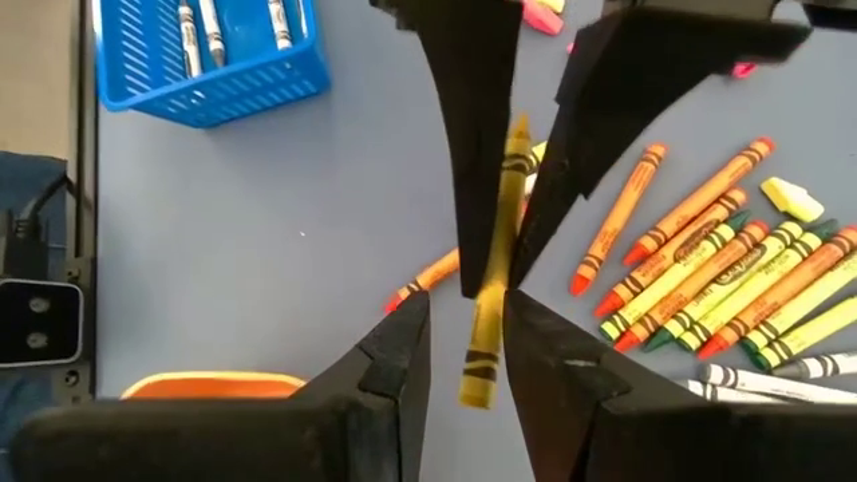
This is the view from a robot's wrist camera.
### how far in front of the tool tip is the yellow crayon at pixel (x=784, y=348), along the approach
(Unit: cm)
6.7 centimeters along the approach axis.

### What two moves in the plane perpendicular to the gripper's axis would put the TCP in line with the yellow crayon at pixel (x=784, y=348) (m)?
Move 0.147 meters to the right and 0.057 meters down.

